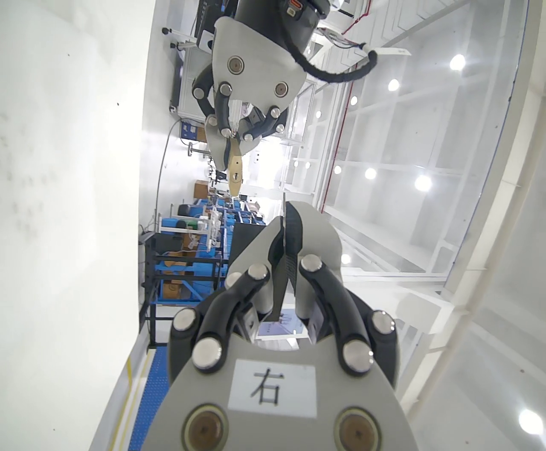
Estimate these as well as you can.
- As seen in the photo, which lies farther from the camera: point (x=428, y=29) or the keyhole near (x=236, y=176)? Answer in JSON.
- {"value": "point (x=428, y=29)"}
- Give me the range from the camera to point (x=184, y=40). Report lengths in metres. Answer in JSON.
- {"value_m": 2.47}
- Distance from camera: which is greater, point (x=257, y=96) or point (x=393, y=223)? Answer in JSON.
- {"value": "point (x=393, y=223)"}
- Identify whichever of point (x=316, y=121) and point (x=300, y=307) lies farther from the camera. Answer in JSON.
- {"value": "point (x=316, y=121)"}
- How far back from the lens is point (x=114, y=248)? Report lengths in metres. Answer in JSON.
- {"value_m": 0.36}
- Distance of the keyhole near (x=236, y=176) relative to point (x=428, y=29)? Report lengths in metres. Answer in JSON.
- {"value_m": 5.14}
- How far off is point (x=184, y=40) from point (x=300, y=307)? Report lengths in metres. Answer in JSON.
- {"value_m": 3.55}
